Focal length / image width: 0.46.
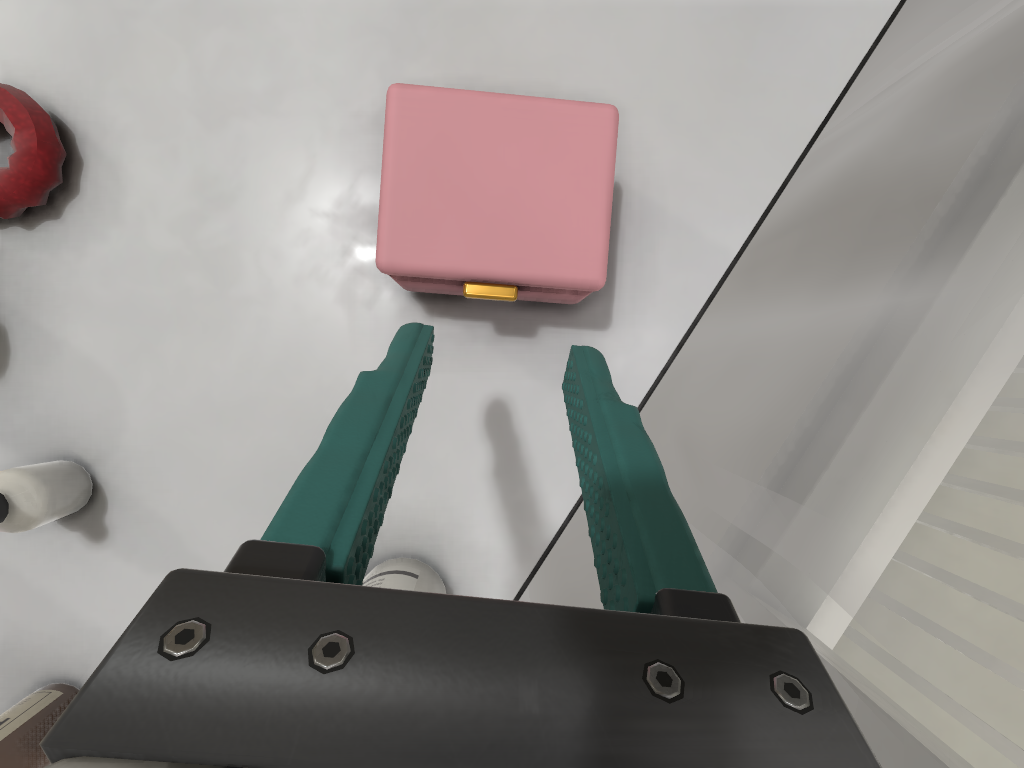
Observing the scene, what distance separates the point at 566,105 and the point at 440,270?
0.287 ft

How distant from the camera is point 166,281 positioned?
25.4cm

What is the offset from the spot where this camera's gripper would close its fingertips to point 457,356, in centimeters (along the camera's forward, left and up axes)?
(9.4, 2.5, 0.5)

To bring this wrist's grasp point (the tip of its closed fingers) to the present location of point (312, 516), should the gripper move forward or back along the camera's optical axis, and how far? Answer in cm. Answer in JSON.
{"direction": "back", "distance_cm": 8.7}

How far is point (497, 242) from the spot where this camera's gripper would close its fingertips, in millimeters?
63

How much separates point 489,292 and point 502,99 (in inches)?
3.15

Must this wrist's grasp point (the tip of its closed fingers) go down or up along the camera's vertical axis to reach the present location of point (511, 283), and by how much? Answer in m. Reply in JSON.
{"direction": "up", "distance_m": 0.034}

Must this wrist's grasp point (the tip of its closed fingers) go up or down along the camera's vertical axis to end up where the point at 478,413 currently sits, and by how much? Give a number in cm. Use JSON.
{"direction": "down", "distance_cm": 2.5}

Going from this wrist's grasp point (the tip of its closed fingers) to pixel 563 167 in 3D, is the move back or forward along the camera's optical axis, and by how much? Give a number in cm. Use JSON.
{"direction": "forward", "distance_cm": 3.9}

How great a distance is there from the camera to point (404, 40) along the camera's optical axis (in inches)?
10.06

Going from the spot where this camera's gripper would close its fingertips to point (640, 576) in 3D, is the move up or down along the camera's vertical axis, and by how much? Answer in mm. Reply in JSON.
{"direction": "down", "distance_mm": 41}

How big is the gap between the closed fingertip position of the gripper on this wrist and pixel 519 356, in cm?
9.6

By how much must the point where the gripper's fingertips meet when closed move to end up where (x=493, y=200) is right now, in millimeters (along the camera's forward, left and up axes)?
(38, 4, 68)

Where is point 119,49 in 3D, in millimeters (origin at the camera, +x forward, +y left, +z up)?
(250, 200, 171)

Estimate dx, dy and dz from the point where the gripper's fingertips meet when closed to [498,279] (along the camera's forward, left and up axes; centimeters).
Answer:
(4.1, 0.2, 3.5)

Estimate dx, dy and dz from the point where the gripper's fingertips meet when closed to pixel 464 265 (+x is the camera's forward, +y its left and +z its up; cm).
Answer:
(3.8, 1.6, 4.1)

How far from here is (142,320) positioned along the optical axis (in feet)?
0.83

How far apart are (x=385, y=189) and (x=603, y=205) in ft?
0.30

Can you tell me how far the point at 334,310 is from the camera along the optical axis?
25.8cm

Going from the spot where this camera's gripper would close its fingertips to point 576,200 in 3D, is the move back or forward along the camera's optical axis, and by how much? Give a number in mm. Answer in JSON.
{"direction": "forward", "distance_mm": 39}
